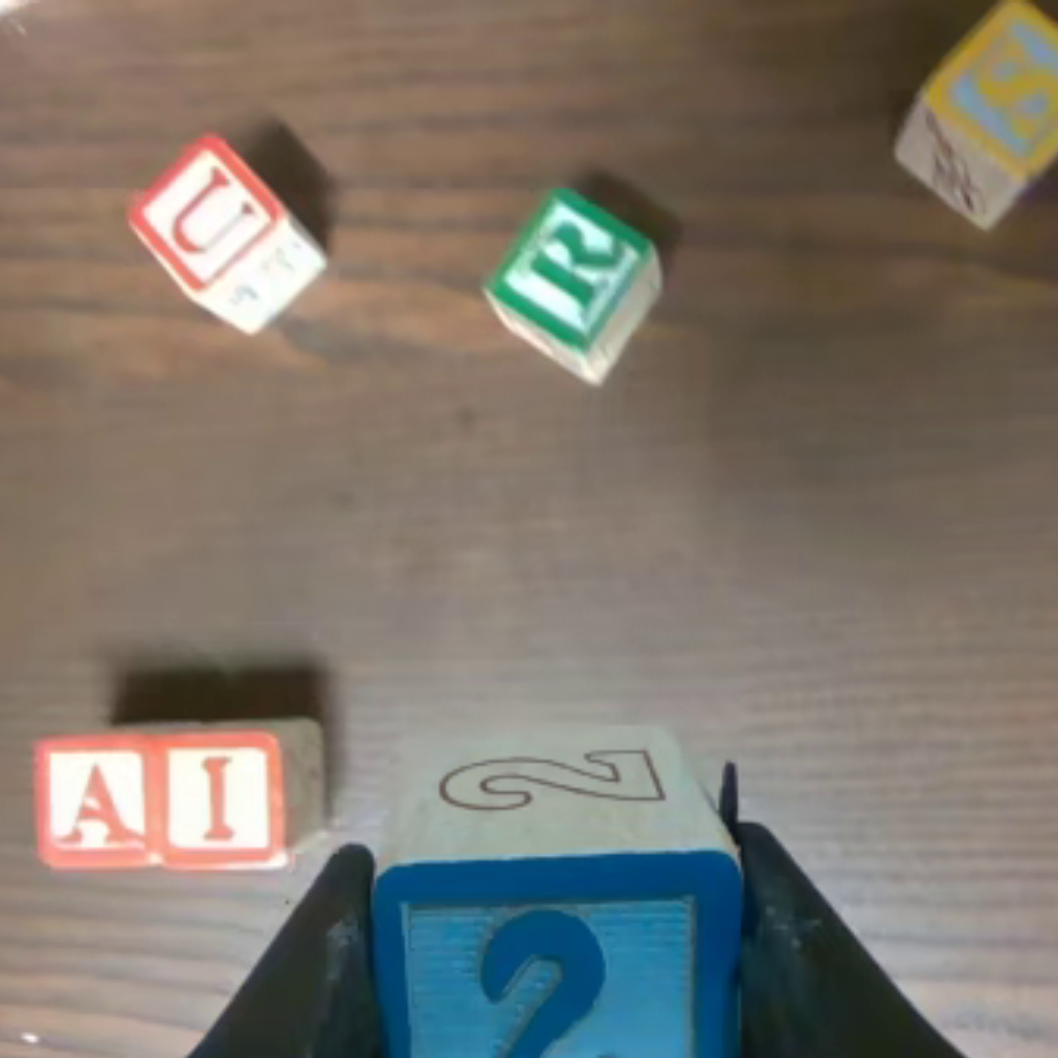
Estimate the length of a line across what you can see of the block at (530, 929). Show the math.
Physical size: about 2.8 cm
Endpoints: (375, 929), (739, 929)
Apparent size = 739 - 375 = 364 px
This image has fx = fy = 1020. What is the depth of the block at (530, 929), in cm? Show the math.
Distance = focal length * physical size / apparent size = 1020 * 2.8 / 364 = 7.8 cm
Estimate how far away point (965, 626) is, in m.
0.242
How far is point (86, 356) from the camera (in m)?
0.278
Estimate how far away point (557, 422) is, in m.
0.258
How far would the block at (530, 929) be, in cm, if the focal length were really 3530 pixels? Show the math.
Distance = focal length * physical size / apparent size = 3530 * 2.8 / 364 = 27.2 cm
